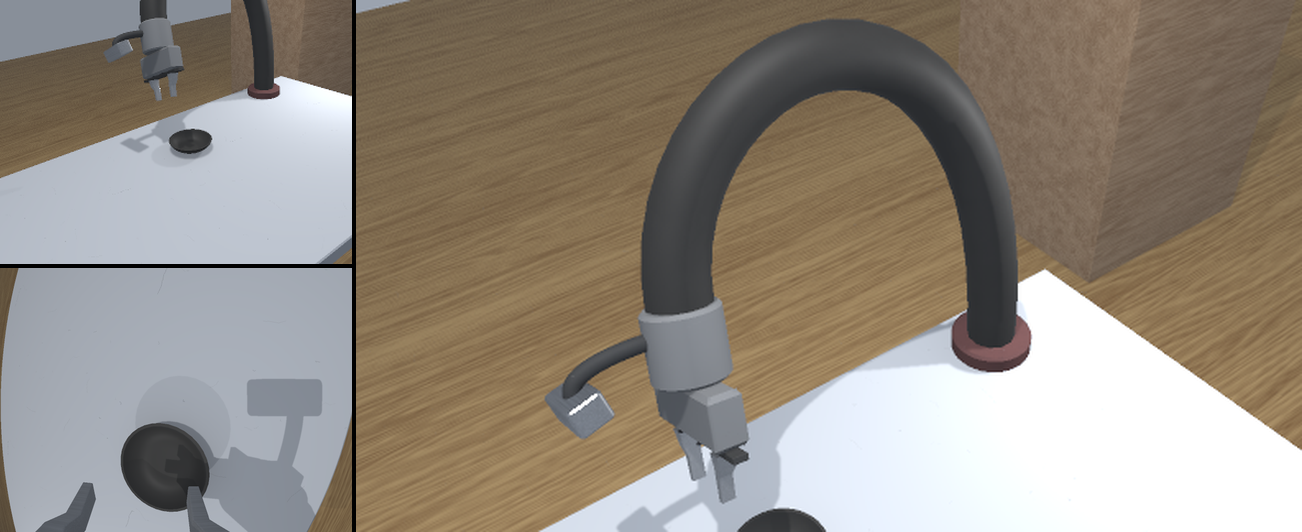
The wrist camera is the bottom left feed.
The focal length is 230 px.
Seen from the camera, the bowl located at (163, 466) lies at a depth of 23.1 cm.
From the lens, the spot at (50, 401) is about 28.8 cm away.
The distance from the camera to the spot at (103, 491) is 26.9 cm.
